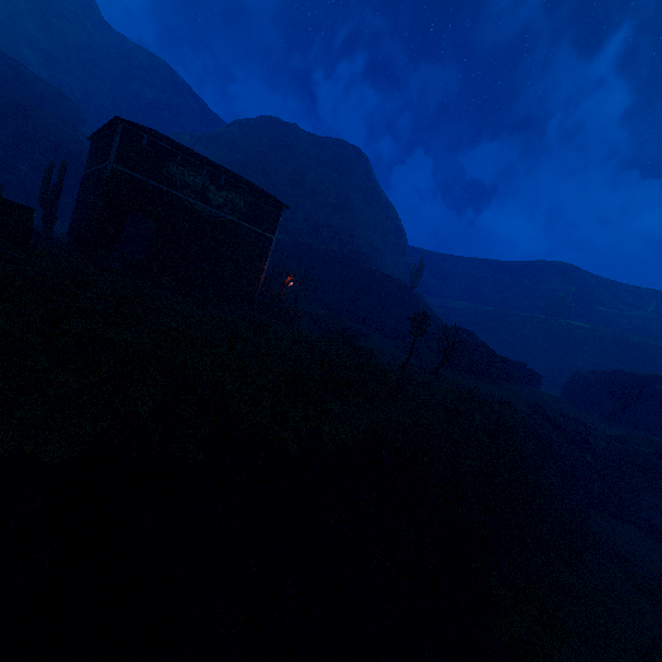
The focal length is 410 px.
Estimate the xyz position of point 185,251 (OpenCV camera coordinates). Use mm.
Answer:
(-8372, -4549, 23314)

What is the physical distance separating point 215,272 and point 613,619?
74.4 ft

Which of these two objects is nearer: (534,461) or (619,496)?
(534,461)

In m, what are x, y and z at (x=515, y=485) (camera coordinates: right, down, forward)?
(7.64, 6.41, 16.64)

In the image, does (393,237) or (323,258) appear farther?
(393,237)

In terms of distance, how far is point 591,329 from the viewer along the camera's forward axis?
204 ft

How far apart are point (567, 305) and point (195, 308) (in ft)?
240

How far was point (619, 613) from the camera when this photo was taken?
13.8 meters

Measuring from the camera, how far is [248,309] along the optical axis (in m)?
26.0

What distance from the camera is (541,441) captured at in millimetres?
21860

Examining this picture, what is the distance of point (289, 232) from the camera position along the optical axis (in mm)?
51091

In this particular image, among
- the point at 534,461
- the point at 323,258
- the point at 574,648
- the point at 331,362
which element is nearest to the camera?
the point at 574,648

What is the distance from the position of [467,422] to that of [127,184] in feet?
66.7

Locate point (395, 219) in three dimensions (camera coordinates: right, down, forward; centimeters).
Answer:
(1084, -1880, 7009)

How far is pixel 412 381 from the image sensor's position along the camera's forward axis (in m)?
19.4

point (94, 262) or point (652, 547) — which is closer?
point (94, 262)

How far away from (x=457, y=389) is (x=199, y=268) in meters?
16.2

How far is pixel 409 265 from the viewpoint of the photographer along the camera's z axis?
70.5 metres

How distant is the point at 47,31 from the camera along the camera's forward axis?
79438 millimetres

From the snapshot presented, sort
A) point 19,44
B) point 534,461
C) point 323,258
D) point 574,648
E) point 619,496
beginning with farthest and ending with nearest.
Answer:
point 19,44 → point 323,258 → point 619,496 → point 534,461 → point 574,648

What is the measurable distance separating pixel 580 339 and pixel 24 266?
67091 millimetres

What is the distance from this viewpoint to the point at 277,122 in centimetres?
6986

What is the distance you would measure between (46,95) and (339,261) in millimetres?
45749
